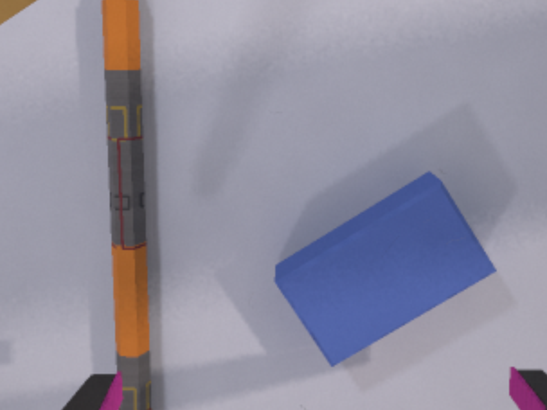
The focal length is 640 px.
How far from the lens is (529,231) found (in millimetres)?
166

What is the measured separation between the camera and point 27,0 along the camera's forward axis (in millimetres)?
155

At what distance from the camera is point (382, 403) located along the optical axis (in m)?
0.18

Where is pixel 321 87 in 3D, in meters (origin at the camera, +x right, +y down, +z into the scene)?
(0.012, -0.029, 0.158)

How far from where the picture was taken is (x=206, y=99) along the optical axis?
159 mm

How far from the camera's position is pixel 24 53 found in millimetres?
157

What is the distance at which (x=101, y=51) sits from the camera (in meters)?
0.16

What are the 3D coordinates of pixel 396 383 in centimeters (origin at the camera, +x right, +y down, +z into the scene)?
(3.3, 4.8, 17.6)

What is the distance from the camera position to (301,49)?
15.6 cm

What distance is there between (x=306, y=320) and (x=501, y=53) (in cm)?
8.1

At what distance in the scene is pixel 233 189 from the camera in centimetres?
16.5
